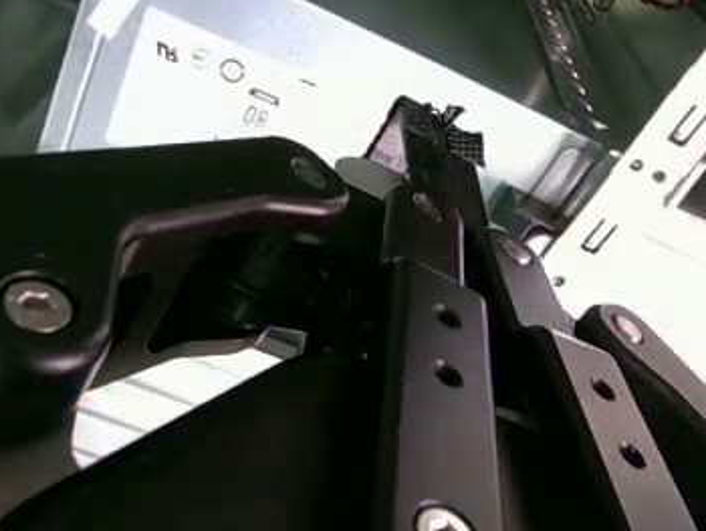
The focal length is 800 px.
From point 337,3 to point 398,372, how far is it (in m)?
0.14

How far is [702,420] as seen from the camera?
0.10m

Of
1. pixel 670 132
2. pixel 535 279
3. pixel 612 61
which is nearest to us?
pixel 535 279

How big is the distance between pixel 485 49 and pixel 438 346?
15.8 centimetres

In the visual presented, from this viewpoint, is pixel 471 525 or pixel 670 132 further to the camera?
pixel 670 132

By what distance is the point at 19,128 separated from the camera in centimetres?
25.9

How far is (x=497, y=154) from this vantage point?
215mm

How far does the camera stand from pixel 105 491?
65 mm

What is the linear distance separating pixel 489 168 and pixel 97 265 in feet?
0.51

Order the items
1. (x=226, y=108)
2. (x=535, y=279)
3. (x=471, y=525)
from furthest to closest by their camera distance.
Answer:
(x=226, y=108) → (x=535, y=279) → (x=471, y=525)

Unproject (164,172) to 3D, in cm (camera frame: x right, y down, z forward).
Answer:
(-2.3, -1.1, 9.7)

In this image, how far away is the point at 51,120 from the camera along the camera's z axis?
0.22m

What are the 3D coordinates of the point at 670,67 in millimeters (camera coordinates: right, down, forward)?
(91, -56, 221)

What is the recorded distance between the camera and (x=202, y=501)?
2.69 inches

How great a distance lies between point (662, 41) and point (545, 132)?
5.6 centimetres

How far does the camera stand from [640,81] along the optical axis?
0.24m

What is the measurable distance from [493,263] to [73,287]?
6.8cm

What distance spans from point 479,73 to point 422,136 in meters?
0.07

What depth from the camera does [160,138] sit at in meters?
0.22

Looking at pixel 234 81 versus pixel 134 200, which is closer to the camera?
pixel 134 200

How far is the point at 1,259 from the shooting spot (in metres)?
0.07

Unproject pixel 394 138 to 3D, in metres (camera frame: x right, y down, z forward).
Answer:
(0.008, -0.025, 0.155)

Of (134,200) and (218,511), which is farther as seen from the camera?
(134,200)
